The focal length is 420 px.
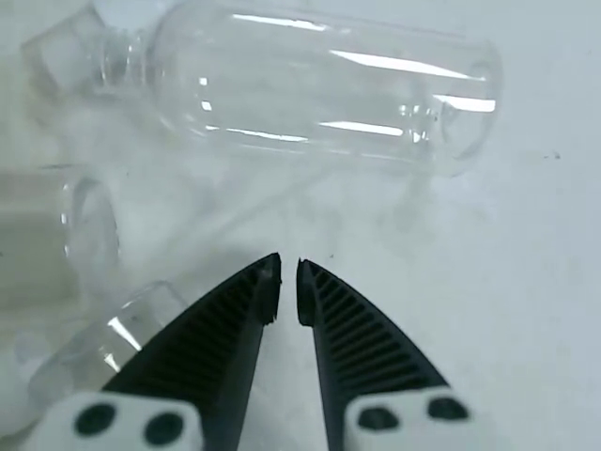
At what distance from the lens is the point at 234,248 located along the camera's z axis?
14.6 cm

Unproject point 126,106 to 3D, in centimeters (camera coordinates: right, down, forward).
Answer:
(-6.4, -4.2, 14.9)

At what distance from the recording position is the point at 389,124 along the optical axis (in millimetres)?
159

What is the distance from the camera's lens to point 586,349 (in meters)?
0.166

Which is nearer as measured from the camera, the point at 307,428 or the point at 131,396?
the point at 131,396

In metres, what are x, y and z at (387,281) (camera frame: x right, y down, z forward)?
(0.028, 0.020, 0.154)

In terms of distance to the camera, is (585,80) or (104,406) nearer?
(104,406)

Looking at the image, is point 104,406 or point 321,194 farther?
point 321,194

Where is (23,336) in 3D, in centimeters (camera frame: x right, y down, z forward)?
(-9.2, 3.6, 13.6)

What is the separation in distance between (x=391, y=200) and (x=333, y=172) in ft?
0.078

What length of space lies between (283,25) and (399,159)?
2.60 inches

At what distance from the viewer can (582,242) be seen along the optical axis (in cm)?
16.8

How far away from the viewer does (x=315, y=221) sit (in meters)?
0.152

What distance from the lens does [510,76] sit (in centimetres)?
17.1

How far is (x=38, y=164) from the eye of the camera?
14.2 centimetres

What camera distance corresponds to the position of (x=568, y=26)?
18.0cm

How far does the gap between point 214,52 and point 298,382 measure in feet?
0.396

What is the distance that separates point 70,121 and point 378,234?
4.50 inches

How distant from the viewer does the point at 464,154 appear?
163 mm

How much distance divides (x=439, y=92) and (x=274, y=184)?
75 millimetres

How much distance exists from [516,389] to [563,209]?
0.072 m
